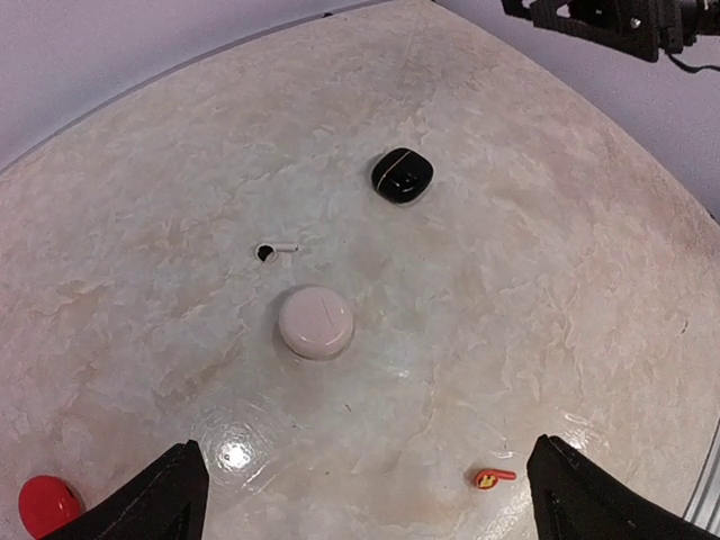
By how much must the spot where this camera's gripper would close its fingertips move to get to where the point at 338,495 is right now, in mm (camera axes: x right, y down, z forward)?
(-16, 89, 125)

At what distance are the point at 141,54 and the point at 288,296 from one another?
1.186 ft

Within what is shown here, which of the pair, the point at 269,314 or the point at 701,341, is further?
the point at 701,341

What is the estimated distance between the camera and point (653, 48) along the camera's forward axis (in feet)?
0.538

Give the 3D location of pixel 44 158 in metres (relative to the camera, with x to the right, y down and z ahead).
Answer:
(-0.332, -0.118, 0.312)

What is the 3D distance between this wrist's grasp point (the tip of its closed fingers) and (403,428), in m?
0.163

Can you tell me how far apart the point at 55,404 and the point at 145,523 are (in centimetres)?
23.2

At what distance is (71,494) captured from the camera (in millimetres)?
180

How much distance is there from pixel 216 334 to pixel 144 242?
102mm

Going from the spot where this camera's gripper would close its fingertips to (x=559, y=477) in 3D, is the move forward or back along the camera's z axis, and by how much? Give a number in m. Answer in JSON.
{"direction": "back", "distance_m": 0.018}

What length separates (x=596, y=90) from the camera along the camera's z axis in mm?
527

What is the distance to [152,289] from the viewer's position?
0.876 ft

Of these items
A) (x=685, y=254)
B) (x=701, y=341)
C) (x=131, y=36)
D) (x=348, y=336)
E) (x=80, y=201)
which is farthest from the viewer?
(x=685, y=254)

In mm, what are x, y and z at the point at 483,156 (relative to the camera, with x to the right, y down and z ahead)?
(125, -116, 384)

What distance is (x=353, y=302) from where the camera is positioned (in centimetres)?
28.6

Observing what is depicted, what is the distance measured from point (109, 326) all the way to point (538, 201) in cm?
39.3

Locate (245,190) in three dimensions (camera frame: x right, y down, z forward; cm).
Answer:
(-9.7, -6.7, 32.1)

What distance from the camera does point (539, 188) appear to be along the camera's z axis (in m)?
0.375

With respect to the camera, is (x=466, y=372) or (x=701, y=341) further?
(x=701, y=341)

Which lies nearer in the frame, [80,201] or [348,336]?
[348,336]

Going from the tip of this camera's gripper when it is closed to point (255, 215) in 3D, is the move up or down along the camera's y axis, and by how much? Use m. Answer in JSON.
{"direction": "up", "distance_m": 0.095}

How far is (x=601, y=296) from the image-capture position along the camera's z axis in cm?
32.1

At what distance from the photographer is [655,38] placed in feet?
0.531

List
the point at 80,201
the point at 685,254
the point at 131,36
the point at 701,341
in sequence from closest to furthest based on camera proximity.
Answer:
the point at 80,201 → the point at 701,341 → the point at 131,36 → the point at 685,254

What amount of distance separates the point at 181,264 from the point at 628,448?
1.270 ft

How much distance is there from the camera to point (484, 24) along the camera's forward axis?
0.600 metres

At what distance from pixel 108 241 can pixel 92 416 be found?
14.2 cm
